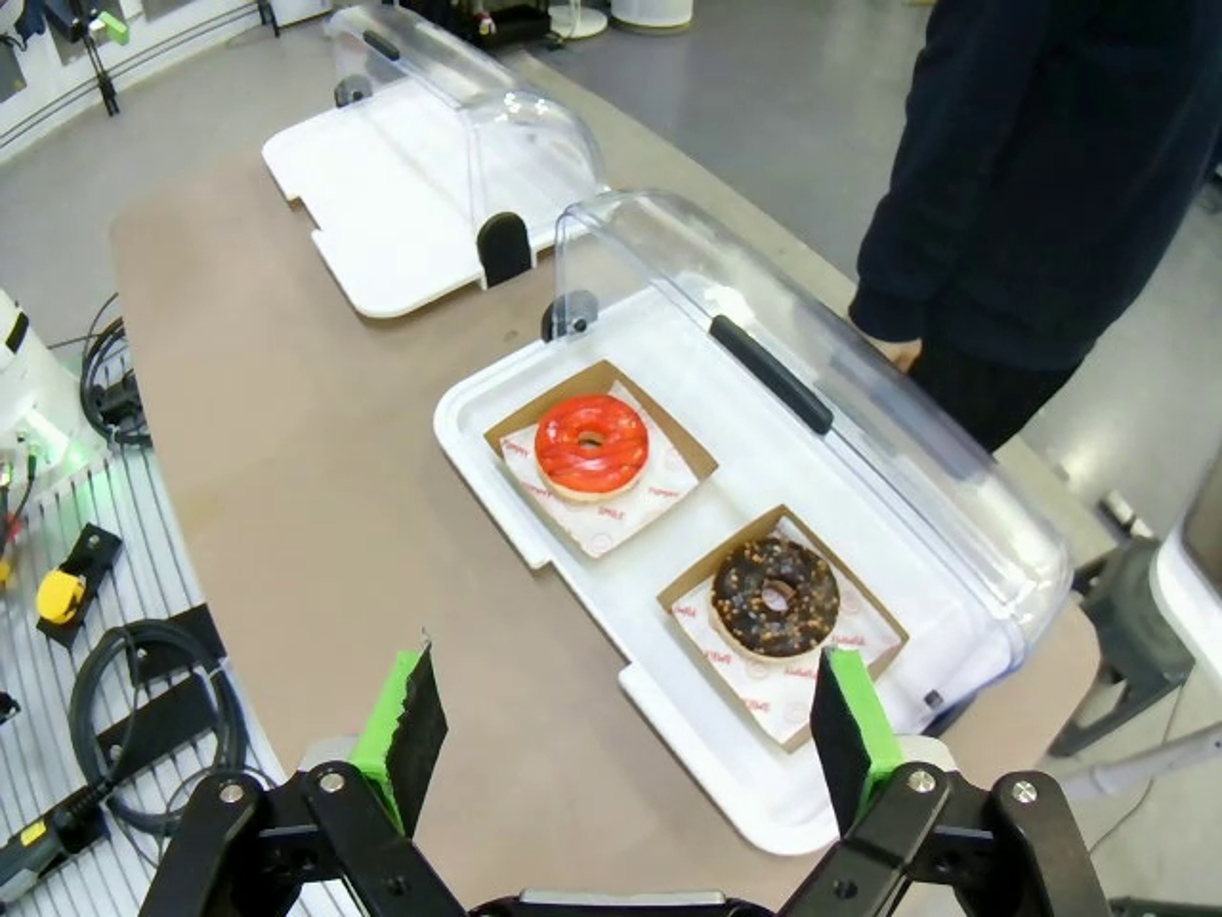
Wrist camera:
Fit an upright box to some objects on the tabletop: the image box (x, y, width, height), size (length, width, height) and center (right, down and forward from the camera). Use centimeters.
- white tray with clear lid: [435, 193, 634, 661]; [44.7, 26.1, 19.7]; [8.3, 1.2, 45.4] cm

